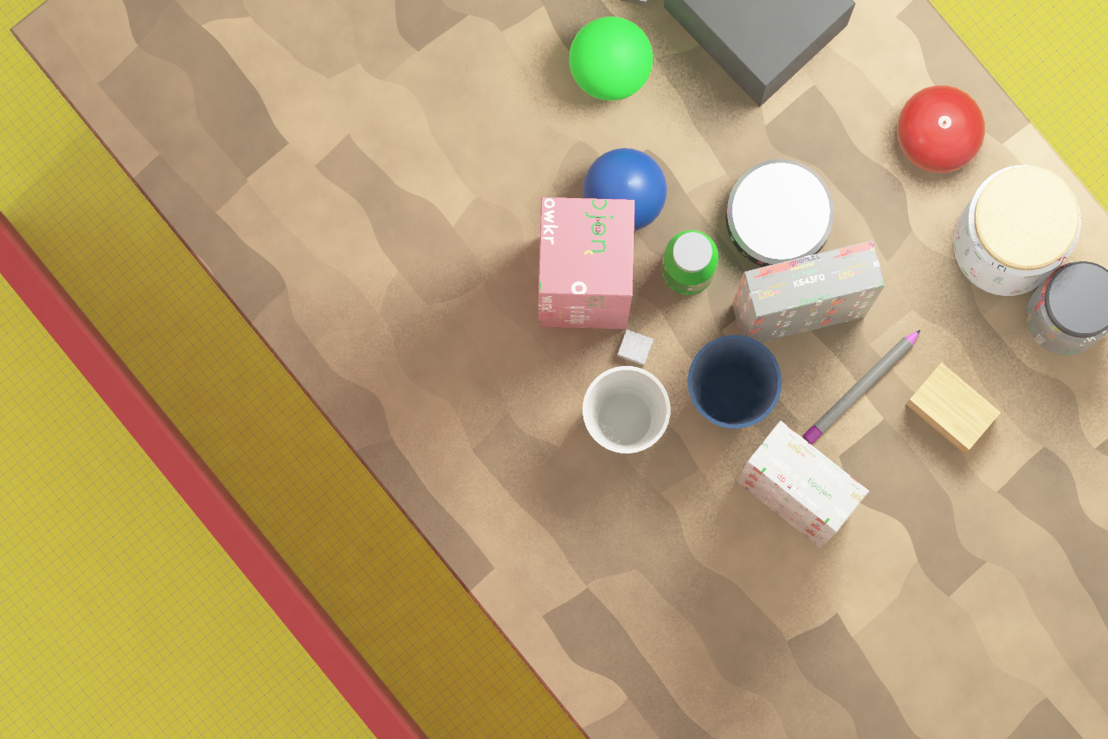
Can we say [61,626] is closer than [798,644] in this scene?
No

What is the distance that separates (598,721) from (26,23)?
2.371ft

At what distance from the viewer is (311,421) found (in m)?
3.843

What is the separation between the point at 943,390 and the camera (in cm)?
317.4

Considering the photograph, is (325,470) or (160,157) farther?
(325,470)

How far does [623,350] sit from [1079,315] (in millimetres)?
364

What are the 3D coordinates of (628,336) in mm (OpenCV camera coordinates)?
(59, -26, 3203)

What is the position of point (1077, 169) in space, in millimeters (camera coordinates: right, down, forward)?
(502, -192, 3871)

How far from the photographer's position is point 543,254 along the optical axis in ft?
9.893

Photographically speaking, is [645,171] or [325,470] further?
[325,470]

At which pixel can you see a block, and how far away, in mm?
(953, 408), 3173 mm

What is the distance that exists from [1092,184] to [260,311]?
1.003m

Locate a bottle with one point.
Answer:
(689, 262)

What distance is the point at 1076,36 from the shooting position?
3.885 meters

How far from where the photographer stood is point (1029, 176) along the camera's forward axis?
10.119ft

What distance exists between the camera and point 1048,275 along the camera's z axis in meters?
3.151

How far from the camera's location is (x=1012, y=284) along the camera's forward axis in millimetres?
3145

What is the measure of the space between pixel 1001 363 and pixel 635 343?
292mm

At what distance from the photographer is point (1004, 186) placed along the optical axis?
10.115 ft
